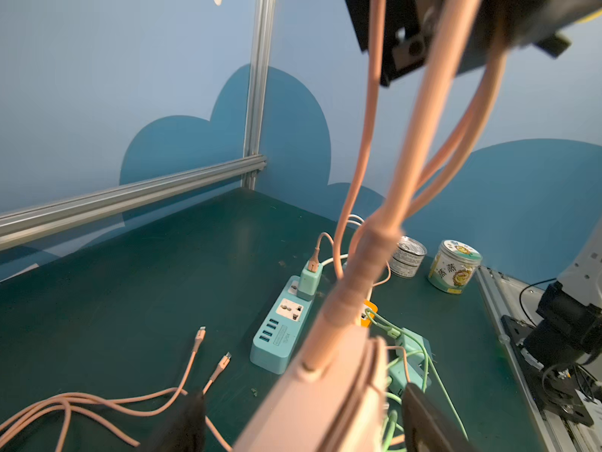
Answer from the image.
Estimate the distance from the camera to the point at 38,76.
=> Roughly 33.8 centimetres.
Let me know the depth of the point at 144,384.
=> Roughly 25.8 centimetres.
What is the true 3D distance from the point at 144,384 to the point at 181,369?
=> Roughly 3.6 centimetres.
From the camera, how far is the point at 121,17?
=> Roughly 40.2 centimetres.
